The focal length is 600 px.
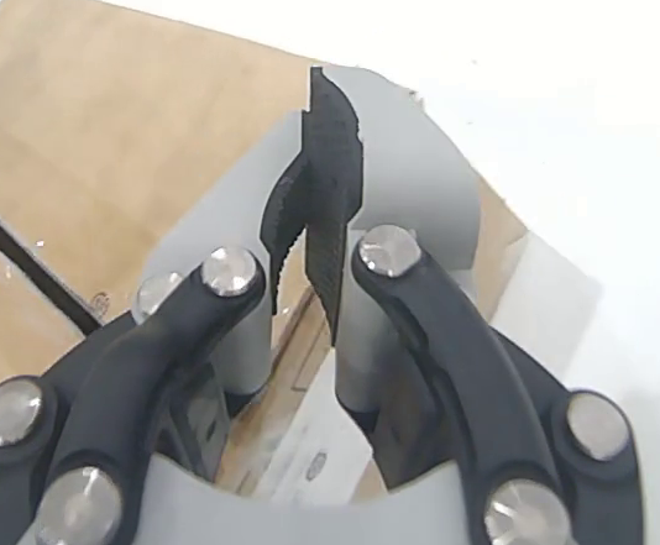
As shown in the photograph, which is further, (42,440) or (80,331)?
(80,331)

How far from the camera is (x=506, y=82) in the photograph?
0.34 metres

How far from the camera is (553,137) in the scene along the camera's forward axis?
318mm

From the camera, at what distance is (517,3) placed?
0.34 metres

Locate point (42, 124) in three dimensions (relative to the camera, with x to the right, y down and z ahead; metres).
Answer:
(-0.141, -0.069, 0.275)

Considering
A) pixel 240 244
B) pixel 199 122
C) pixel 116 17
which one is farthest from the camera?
pixel 116 17

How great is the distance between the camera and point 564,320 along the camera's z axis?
301 mm

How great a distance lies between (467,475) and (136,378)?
39mm

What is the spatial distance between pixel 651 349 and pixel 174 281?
255 mm

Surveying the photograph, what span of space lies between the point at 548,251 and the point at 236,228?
0.808 ft

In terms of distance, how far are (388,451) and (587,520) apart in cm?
3.3

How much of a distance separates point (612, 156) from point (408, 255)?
0.842 ft

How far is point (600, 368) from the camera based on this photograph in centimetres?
29.0

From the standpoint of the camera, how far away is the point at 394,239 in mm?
91

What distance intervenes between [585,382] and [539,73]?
166 millimetres

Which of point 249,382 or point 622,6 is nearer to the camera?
point 249,382

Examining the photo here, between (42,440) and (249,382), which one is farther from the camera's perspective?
(249,382)

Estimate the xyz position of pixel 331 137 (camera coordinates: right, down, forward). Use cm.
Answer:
(-0.1, -2.5, 11.1)

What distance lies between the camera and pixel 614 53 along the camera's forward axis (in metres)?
0.31

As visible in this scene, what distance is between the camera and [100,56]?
266 mm

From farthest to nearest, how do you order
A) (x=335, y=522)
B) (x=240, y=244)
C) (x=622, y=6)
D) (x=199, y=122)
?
(x=622, y=6) > (x=199, y=122) > (x=240, y=244) > (x=335, y=522)

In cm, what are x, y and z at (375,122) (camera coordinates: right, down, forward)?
(0.7, -2.6, 10.2)

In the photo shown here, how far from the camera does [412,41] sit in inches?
14.78
